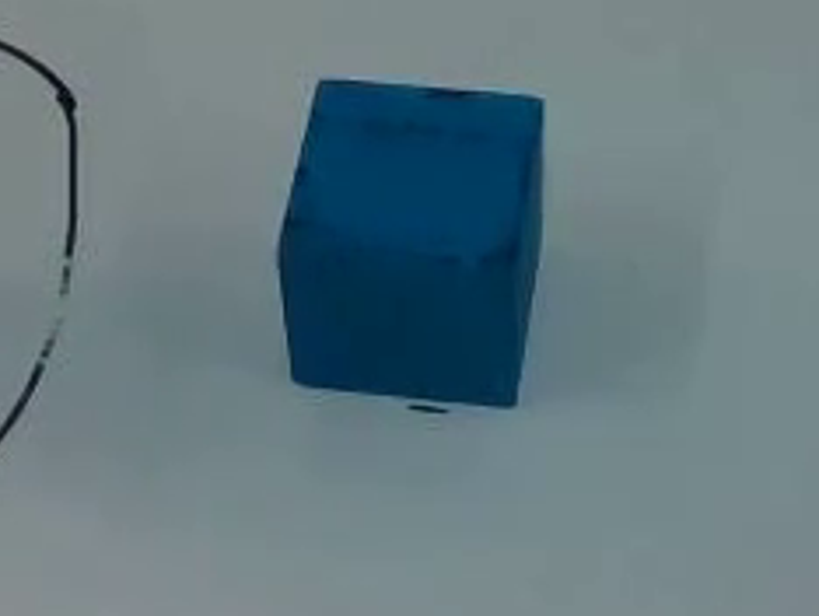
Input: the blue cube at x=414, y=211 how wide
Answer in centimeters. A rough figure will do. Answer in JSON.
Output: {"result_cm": 5}
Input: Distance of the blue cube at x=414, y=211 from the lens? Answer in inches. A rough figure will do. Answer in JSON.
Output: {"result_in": 17}
